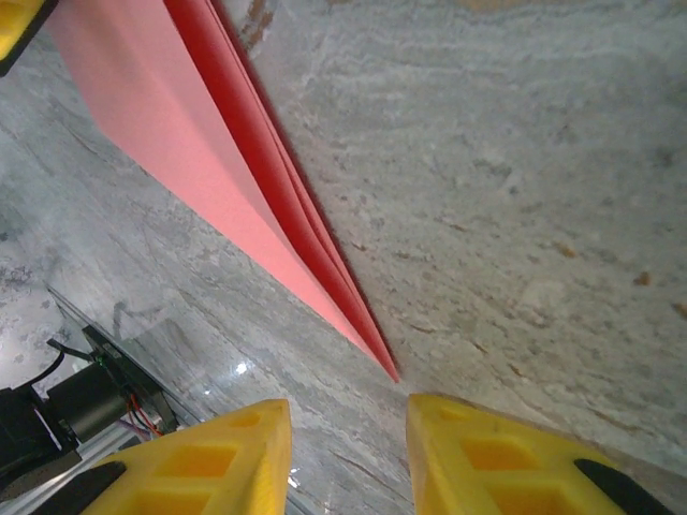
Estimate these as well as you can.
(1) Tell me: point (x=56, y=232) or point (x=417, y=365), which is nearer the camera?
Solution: Point (x=417, y=365)
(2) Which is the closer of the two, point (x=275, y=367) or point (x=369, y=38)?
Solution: Point (x=369, y=38)
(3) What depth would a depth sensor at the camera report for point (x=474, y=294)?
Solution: 7.1 centimeters
